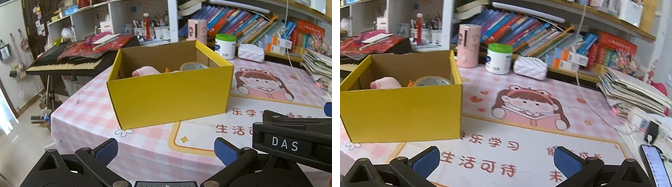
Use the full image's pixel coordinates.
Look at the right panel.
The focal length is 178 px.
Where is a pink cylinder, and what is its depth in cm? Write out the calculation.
Location: (468, 45)
Edges: (457, 45), (479, 47)
Size in the image = sqrt((479 - 457)**2 + (47 - 45)**2) = 22 px
Physical size ~ 8.4 cm
Distance from the camera = focal length * physical size / size in the image = 178 * 8.4 / 22 = 68.0 cm
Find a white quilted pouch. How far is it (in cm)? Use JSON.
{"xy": [530, 68], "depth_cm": 65.0}
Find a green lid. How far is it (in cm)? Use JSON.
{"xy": [500, 48], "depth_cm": 61.6}
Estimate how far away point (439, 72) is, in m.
0.477
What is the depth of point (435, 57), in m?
0.453
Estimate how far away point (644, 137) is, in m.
0.412
